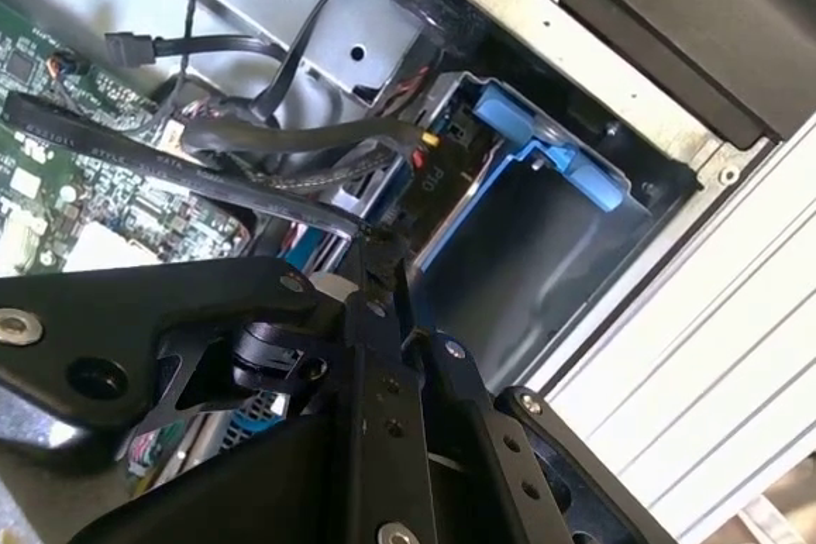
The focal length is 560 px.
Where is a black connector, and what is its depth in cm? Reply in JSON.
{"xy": [131, 50], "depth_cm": 24.0}
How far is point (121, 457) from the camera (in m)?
0.070
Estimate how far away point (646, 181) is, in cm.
15.6
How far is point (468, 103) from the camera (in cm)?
15.3
